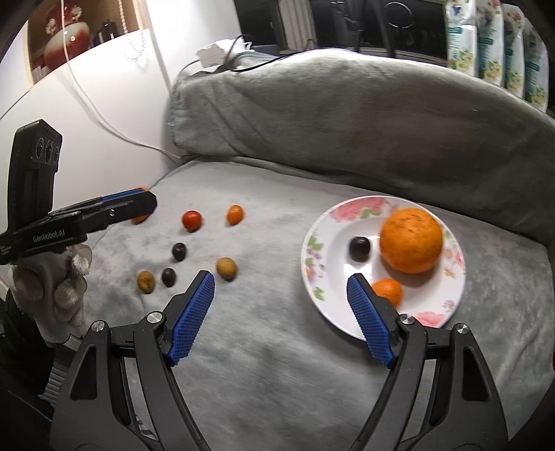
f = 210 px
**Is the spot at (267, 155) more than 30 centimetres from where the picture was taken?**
Yes.

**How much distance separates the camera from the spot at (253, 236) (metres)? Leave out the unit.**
0.286

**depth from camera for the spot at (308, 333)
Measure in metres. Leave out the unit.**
0.179

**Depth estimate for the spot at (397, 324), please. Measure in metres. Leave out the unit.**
0.068

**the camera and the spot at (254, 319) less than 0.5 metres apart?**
Yes.

